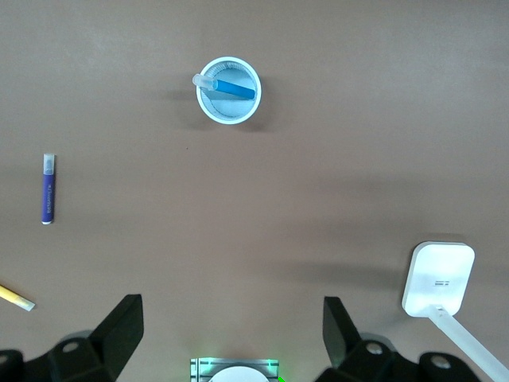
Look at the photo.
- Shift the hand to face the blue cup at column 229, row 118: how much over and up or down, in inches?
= left by 1.1, up by 5.4
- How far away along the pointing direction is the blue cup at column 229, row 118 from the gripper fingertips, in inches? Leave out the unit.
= 13.2
